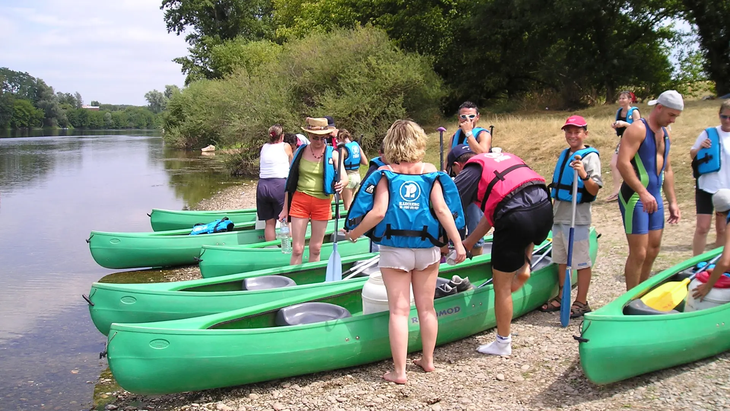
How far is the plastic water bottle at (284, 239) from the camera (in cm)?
694.9
